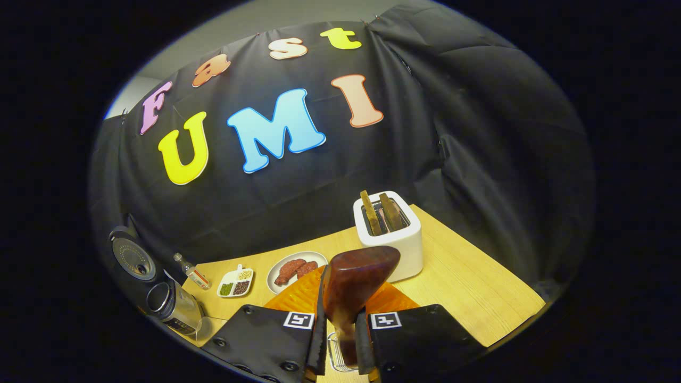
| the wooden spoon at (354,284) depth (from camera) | 0.065 meters. |
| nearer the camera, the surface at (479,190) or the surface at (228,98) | The surface at (228,98). |
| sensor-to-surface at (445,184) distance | 0.761 meters. |
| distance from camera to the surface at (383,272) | 0.066 meters. |
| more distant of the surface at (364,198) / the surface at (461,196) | The surface at (461,196). |
